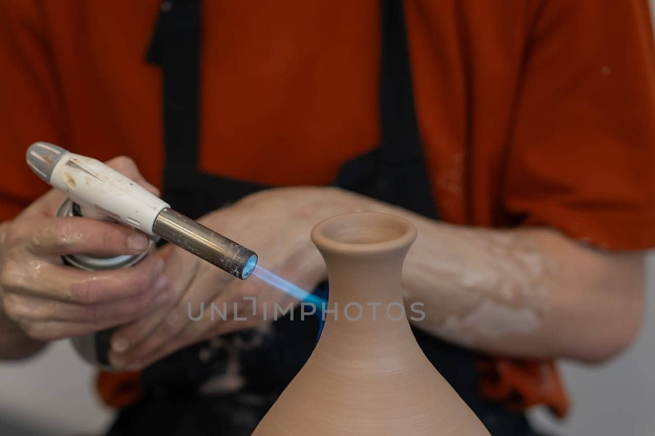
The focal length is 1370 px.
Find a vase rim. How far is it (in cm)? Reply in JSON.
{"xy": [363, 233], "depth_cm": 86.9}
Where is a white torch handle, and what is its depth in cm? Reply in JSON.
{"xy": [96, 186], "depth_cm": 88.7}
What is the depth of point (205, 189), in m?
1.169
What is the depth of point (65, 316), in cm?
101.7
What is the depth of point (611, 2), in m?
1.105
